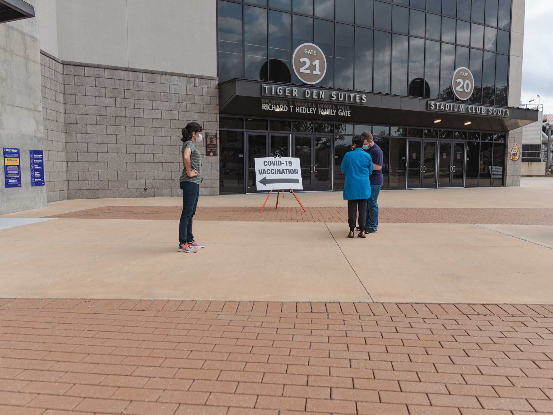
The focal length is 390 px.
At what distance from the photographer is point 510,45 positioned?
2287 centimetres

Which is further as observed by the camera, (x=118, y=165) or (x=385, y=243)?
(x=118, y=165)

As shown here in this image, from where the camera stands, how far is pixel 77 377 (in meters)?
2.68

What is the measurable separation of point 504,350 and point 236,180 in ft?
47.5

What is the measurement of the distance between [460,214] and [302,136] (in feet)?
28.8

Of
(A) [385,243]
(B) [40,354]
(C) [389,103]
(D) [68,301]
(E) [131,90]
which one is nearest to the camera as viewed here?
(B) [40,354]

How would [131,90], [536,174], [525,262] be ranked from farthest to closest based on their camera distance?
[536,174]
[131,90]
[525,262]

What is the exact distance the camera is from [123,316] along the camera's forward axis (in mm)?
3758

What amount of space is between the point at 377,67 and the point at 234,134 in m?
8.00

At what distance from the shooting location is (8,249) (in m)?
6.37

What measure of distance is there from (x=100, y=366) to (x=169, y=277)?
2.13 m

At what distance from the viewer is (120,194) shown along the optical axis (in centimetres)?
1515

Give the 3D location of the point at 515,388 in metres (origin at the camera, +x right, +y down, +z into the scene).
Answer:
(1.52, 1.15, 2.48)

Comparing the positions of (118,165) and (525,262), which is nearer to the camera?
(525,262)

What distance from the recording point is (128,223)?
902 cm

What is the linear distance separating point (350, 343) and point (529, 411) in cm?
125

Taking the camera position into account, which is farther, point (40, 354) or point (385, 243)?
point (385, 243)

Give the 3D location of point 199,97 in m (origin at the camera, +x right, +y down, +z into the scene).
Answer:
(-3.07, -4.39, 15.81)

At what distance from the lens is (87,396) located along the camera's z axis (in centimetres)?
246

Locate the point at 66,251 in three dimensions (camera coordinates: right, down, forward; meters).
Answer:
(-3.30, 0.68, 6.27)

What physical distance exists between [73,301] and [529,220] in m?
10.1

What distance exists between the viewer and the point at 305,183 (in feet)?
59.4

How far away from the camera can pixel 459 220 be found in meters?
9.68
